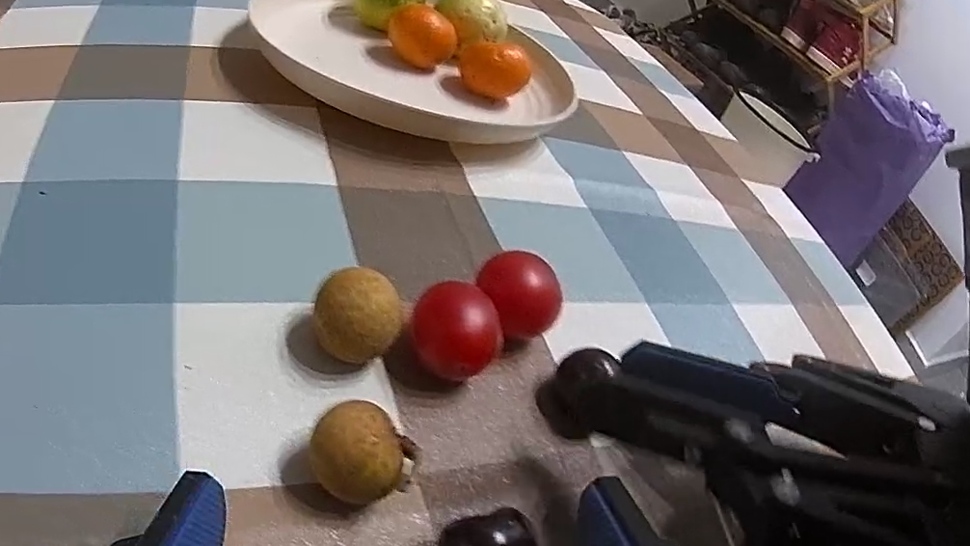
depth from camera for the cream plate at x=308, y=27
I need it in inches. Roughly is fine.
roughly 14 in
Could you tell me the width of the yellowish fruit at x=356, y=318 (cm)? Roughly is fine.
roughly 3 cm
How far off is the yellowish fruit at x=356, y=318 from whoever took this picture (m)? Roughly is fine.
roughly 0.18 m
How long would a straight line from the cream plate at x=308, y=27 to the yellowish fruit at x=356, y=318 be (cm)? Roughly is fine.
roughly 27 cm
